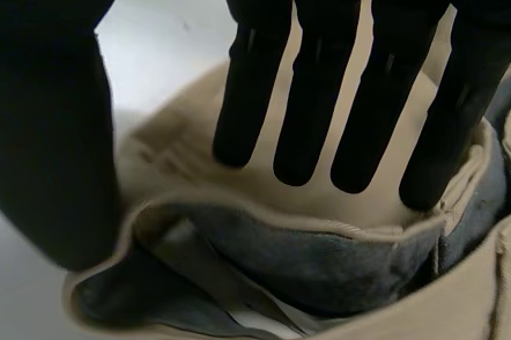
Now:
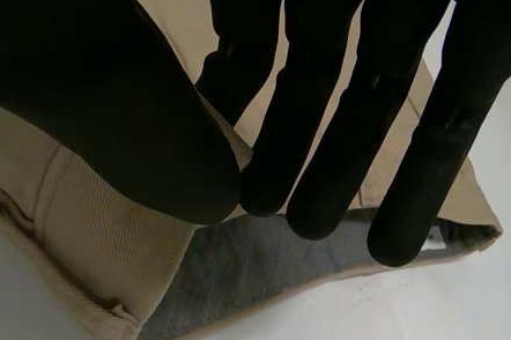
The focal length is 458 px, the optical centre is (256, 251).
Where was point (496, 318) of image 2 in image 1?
out of view
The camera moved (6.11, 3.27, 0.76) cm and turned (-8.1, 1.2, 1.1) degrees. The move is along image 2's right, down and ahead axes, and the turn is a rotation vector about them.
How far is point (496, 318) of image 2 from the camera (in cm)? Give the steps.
Same point in image 1: out of view, so can't triangulate
Depth ≈ 34.6 cm
